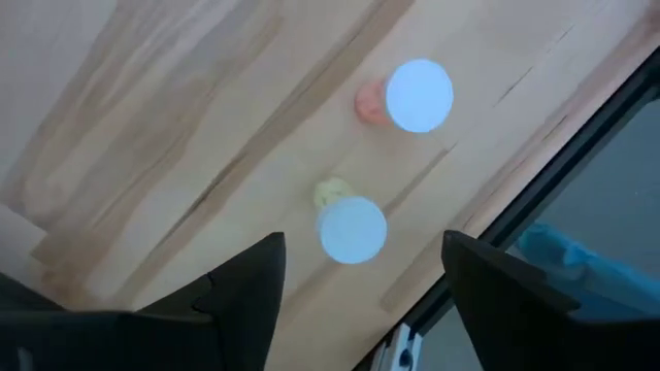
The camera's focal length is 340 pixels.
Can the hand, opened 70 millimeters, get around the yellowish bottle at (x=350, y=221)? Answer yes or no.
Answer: Yes
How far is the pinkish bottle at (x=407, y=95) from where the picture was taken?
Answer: Somewhere near 125 millimeters.
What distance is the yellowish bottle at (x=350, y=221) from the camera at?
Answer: 149 millimeters or so.
